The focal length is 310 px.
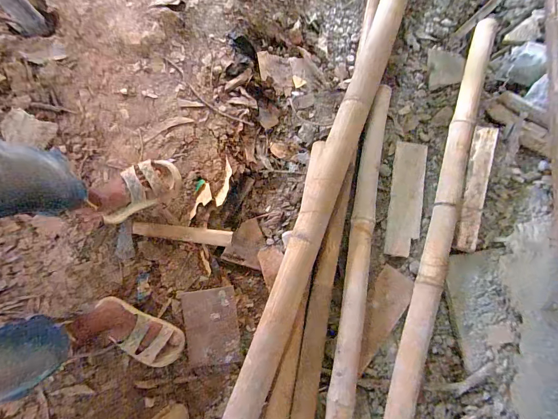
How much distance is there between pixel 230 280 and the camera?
0.899 metres

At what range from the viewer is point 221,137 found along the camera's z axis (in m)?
0.982

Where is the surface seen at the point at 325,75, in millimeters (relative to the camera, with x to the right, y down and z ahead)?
(166, -482, 1106)

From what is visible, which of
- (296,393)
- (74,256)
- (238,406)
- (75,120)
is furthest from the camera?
(75,120)

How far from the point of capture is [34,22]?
3.480 feet

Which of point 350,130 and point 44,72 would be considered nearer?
point 350,130

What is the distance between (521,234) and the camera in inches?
34.54

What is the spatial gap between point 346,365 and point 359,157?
0.560 meters

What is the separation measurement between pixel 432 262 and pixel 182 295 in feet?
2.266

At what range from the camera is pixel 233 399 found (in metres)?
0.712

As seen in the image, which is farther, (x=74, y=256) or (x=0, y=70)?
(x=0, y=70)

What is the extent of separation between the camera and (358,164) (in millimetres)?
892

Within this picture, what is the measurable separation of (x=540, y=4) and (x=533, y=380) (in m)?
1.381

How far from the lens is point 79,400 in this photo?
82.3 centimetres

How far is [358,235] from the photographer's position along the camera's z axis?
2.806 ft

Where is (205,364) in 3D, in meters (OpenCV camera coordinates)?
(-0.201, 0.422, 0.839)

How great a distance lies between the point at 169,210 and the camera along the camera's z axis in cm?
91.2

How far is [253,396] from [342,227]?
1.558 ft

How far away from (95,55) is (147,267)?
0.739m

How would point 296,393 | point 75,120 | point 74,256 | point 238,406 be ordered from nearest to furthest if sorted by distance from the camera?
point 238,406 < point 296,393 < point 74,256 < point 75,120

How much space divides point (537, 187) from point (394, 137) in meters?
0.449

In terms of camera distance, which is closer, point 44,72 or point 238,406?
point 238,406

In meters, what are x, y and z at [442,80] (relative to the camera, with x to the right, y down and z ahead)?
(0.581, -0.459, 1.097)
